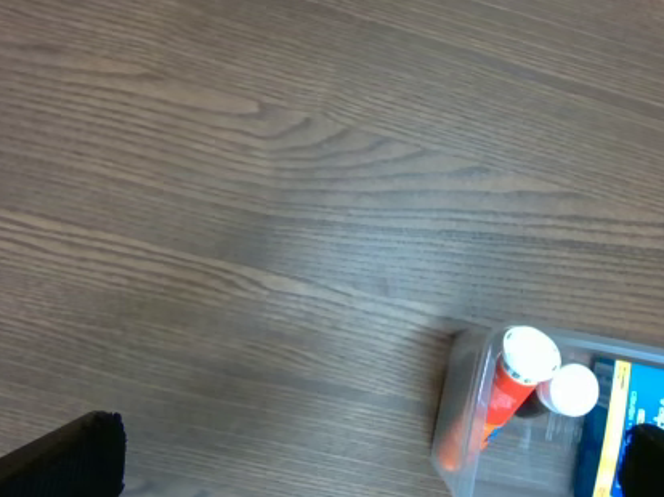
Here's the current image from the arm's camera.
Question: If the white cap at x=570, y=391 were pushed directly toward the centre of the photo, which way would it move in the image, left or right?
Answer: left

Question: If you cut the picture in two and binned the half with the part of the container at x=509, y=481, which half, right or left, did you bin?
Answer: right

